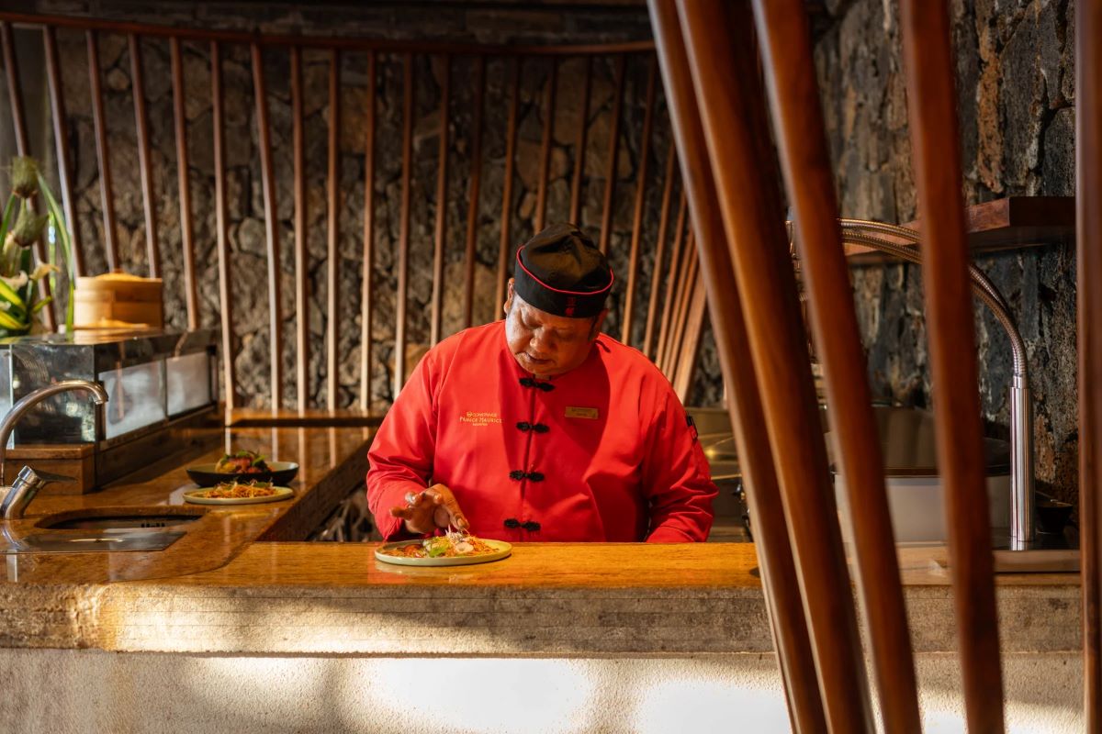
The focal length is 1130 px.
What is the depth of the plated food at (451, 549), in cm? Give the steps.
Edge pixels: (374, 555), (510, 544)
True size ≈ 25.8 cm
Size in the image = √((510 − 374)² + (555 − 544)²) = 136 px
Distance from the camera = focal length × true size ÷ size in the image = 1130 × 25.8 ÷ 136 = 214.4 cm
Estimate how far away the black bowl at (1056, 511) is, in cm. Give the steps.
Edge pixels: (1042, 493), (1043, 533)
True size ≈ 7.6 cm
Size in the image = √((1043 − 1042)² + (533 − 493)²) = 40 px
Distance from the camera = focal length × true size ÷ size in the image = 1130 × 7.6 ÷ 40 = 214.7 cm
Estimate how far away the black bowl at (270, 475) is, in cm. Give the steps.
Edge pixels: (187, 474), (299, 472)
True size ≈ 30.1 cm
Size in the image = √((299 − 187)² + (474 − 472)²) = 112 px
Distance from the camera = focal length × true size ÷ size in the image = 1130 × 30.1 ÷ 112 = 303.7 cm
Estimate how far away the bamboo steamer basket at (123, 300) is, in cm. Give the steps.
Edge pixels: (74, 301), (163, 302)
True size ≈ 30.5 cm
Size in the image = √((163 − 74)² + (302 − 301)²) = 89 px
Distance from the camera = focal length × true size ÷ size in the image = 1130 × 30.5 ÷ 89 = 387.2 cm
